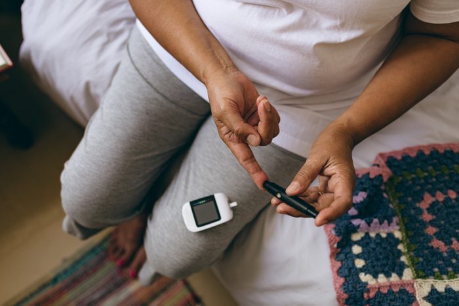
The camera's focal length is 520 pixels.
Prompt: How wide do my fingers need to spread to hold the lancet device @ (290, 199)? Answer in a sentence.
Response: The lancet device @ (290, 199) is roughly 0.015 meters across.

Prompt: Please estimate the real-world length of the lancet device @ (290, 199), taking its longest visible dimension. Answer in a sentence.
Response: The object referred to as the lancet device @ (290, 199) is roughly 0.095 meters long.

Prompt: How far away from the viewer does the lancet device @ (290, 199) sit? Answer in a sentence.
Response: The scene depth at the lancet device @ (290, 199) is 0.790 meters.

